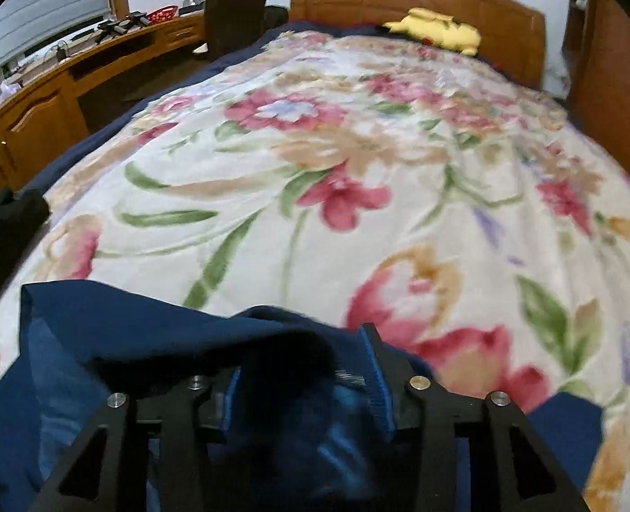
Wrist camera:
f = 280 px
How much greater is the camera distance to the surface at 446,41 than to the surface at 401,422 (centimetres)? 81.4
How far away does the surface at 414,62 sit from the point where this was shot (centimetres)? 78.5
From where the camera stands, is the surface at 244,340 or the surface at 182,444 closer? surface at 182,444
